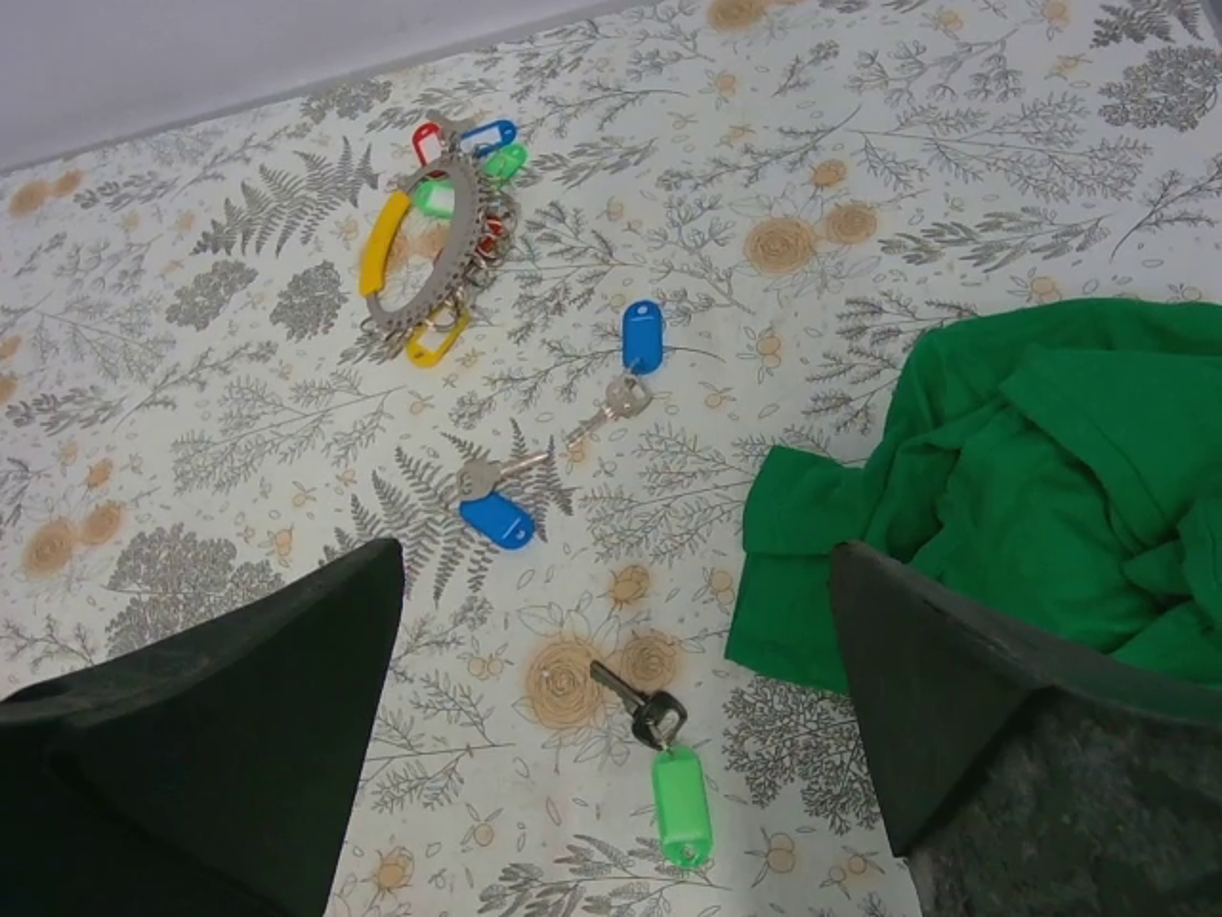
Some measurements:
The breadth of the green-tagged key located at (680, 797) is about 2.3 centimetres.
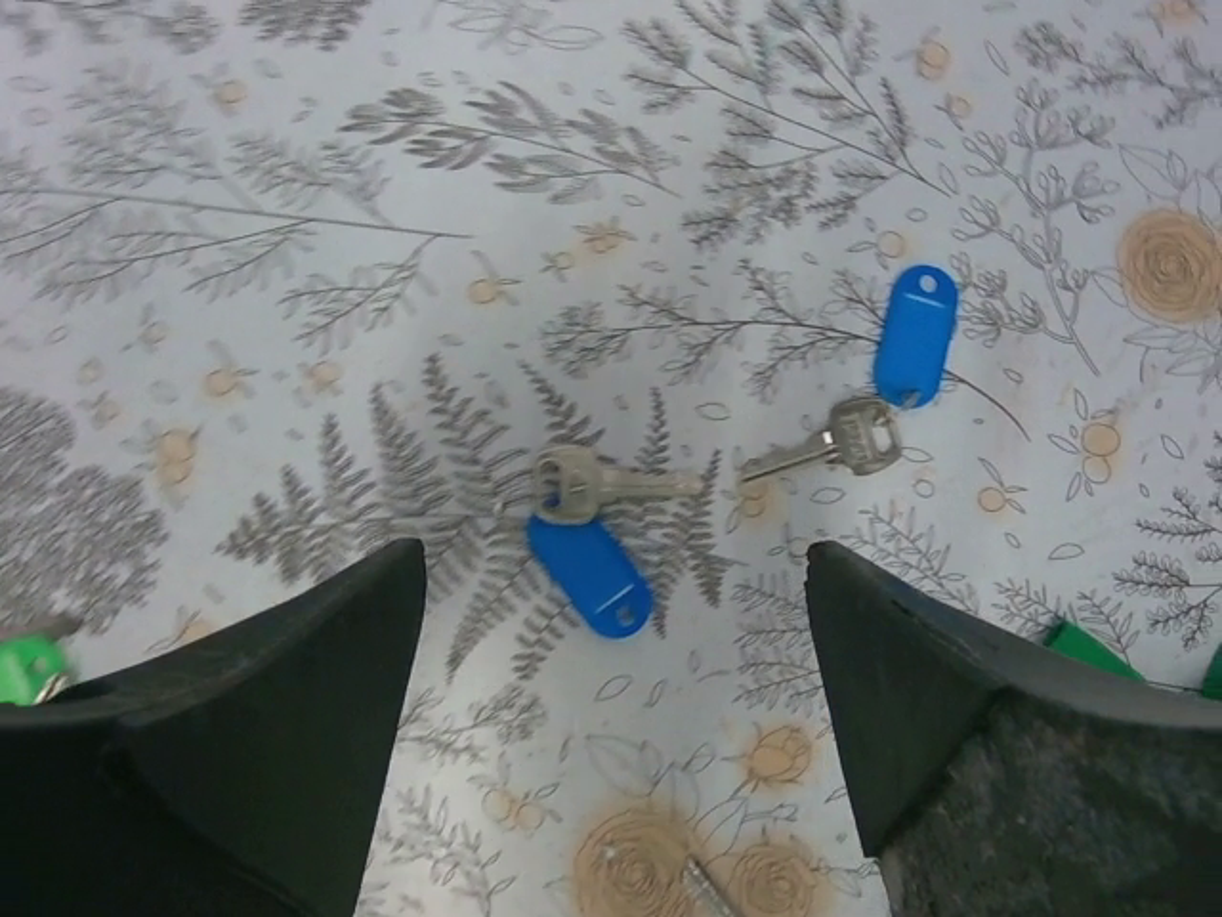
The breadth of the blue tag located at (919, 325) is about 2.2 centimetres.
